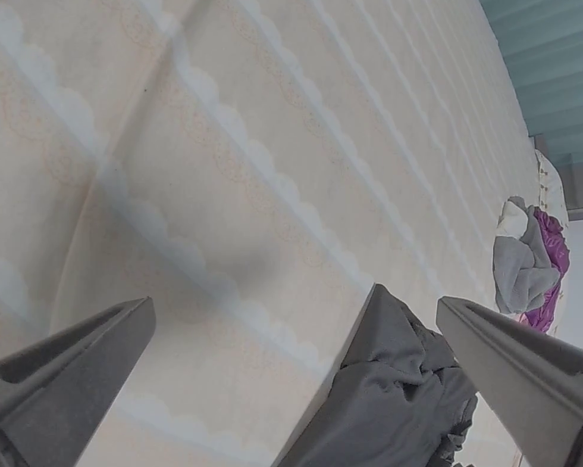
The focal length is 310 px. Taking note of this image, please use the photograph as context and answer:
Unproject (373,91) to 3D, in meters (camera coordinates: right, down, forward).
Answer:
(0.083, -0.138, 0.278)

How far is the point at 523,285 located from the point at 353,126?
20.81 inches

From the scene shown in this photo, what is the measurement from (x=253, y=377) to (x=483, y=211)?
1.642 ft

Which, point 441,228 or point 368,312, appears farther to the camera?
point 441,228

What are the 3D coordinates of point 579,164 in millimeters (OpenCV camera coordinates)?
(1725, -306, 1385)

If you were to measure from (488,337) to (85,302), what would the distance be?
0.503ft

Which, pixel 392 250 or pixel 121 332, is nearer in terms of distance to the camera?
pixel 121 332

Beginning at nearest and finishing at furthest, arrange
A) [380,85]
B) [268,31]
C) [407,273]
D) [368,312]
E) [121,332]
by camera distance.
1. [121,332]
2. [268,31]
3. [368,312]
4. [380,85]
5. [407,273]

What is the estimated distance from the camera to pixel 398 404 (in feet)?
0.893

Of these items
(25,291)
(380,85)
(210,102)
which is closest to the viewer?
(25,291)

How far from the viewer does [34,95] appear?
0.344ft

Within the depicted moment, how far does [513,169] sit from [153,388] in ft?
3.082

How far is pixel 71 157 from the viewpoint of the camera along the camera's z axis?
120 millimetres

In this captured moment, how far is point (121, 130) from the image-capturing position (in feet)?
0.443

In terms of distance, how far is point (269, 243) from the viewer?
0.199 metres

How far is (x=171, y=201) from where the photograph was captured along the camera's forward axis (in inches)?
6.12

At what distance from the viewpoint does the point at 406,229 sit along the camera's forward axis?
313 millimetres

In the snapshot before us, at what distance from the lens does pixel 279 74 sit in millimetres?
199

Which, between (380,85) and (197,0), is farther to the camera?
(380,85)

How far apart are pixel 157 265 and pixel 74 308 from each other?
4.5cm

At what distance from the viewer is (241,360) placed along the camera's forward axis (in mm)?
186

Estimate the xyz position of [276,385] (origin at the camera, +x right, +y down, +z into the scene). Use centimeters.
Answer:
(-1.0, 10.1, 20.3)
